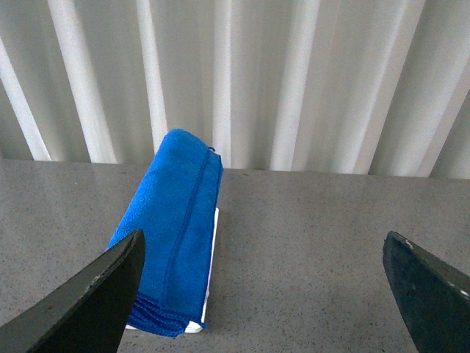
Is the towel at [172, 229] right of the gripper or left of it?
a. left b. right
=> a
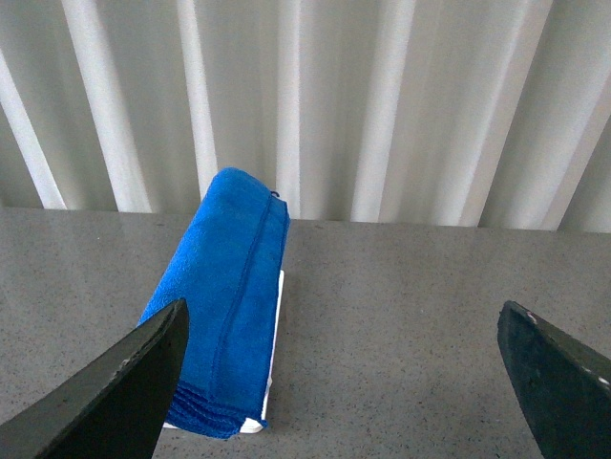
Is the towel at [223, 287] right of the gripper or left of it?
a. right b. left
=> b
